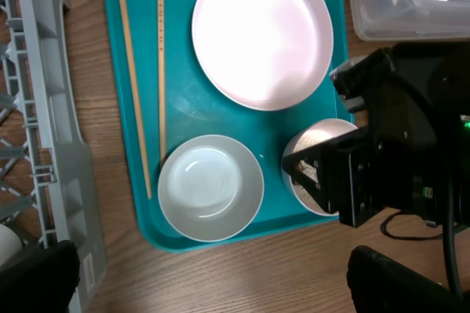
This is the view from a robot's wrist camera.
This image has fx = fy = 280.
Q: For the white bowl near (211,183), what's the left/right correction for the gripper?
A: 5 millimeters to the left
Q: For the dish rack near (14,151), what's the left/right correction for the gripper?
A: 202 millimeters to the left
Q: Along the gripper's pointing direction, would the white bowl near (211,183) lie beyond a 100 millimeters advance? Return a boolean.
A: true
